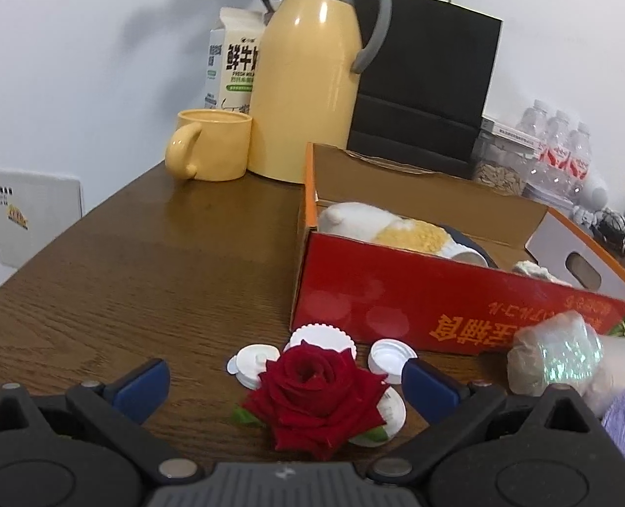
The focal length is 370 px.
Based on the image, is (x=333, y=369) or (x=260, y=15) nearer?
(x=333, y=369)

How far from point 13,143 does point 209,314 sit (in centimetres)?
94.3

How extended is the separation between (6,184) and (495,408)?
1.161 metres

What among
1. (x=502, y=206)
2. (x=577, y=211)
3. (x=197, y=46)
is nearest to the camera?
(x=502, y=206)

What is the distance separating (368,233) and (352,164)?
0.482 ft

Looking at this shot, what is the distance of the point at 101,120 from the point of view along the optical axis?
2.264 feet

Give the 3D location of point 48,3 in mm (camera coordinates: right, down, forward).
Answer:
(-606, -613, 541)

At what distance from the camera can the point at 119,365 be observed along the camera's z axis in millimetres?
171

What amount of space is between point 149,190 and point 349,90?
10.76 inches

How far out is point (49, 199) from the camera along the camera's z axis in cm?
77.4

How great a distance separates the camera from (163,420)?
15.0cm

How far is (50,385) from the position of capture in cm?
14.5

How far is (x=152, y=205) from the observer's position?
34.7cm

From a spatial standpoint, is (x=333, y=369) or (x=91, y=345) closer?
(x=333, y=369)

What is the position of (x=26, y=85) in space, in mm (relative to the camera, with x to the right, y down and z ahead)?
(-705, -440, 638)

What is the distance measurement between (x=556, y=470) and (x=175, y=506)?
6.9 centimetres

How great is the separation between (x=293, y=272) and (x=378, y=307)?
0.096 meters

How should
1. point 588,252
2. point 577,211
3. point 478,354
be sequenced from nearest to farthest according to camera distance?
point 478,354 → point 588,252 → point 577,211

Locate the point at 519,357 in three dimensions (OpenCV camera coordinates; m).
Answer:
(0.131, 0.063, 0.196)

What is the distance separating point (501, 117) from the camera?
2.105 feet

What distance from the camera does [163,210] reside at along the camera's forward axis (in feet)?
1.126

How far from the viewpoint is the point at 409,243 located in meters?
0.242

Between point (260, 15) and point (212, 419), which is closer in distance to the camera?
point (212, 419)
